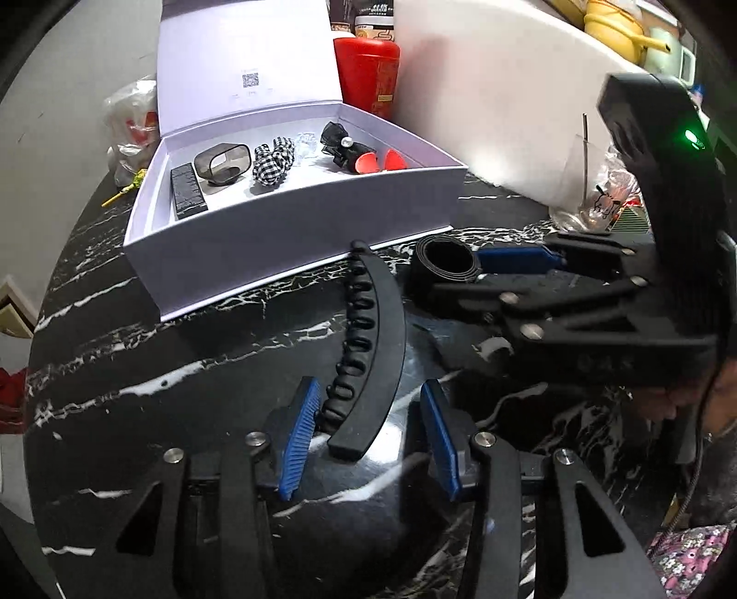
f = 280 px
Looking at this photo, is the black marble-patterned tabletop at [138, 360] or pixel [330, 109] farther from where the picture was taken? pixel [330, 109]
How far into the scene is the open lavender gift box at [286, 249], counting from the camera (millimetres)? ~156 mm
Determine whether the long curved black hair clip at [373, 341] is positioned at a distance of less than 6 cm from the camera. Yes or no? no
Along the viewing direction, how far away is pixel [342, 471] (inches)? ~4.2 in
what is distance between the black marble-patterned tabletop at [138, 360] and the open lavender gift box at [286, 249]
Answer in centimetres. ~11.2 cm
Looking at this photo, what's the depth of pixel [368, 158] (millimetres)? ~204 mm
